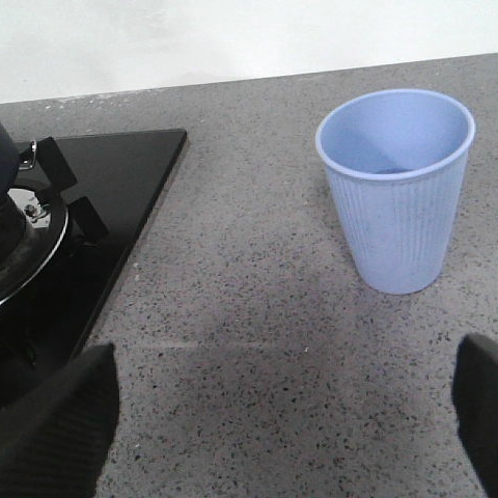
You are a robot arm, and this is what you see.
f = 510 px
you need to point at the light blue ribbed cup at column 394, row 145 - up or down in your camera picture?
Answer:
Up, toward the light blue ribbed cup at column 394, row 145.
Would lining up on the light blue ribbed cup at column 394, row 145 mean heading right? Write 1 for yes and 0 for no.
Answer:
1
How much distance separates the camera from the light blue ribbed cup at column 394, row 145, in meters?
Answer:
Around 0.317 metres.
